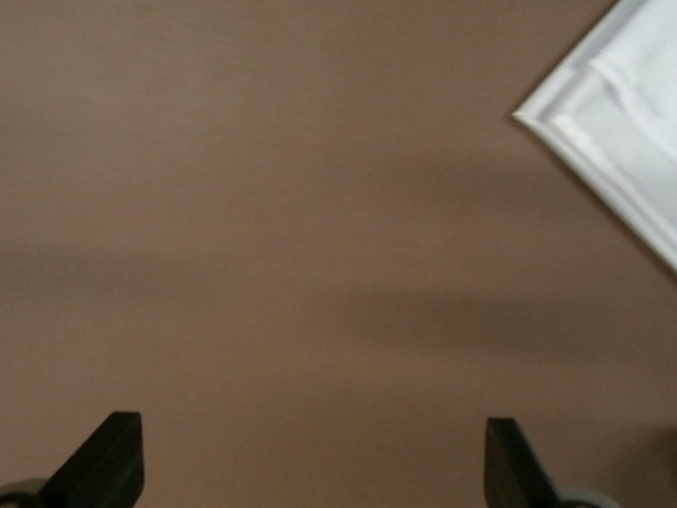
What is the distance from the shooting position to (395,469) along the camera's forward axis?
37.1cm

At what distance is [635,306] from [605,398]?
0.201ft

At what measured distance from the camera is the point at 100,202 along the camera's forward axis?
340 mm

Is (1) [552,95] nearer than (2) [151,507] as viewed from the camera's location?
Yes

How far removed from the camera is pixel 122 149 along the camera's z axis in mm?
334

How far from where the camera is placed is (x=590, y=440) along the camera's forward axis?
0.370m

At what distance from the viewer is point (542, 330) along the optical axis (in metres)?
0.355

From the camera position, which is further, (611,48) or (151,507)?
(151,507)

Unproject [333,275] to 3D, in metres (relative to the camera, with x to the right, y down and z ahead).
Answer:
(-0.003, 0.012, 0.346)

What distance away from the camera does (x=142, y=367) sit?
358 mm

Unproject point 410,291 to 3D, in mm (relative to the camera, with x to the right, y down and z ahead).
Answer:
(43, 22, 348)

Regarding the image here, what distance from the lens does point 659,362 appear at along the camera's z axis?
1.178ft

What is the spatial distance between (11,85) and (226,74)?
12.2 centimetres

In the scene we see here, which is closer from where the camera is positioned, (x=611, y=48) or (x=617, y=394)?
(x=611, y=48)

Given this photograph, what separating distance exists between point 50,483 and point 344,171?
0.240 meters

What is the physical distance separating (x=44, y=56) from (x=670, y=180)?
0.364 meters

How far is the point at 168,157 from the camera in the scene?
1.096ft

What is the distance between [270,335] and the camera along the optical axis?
13.92 inches

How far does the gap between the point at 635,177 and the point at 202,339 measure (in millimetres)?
271

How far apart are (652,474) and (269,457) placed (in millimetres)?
243

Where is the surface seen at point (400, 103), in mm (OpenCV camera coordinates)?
(35, -85, 326)
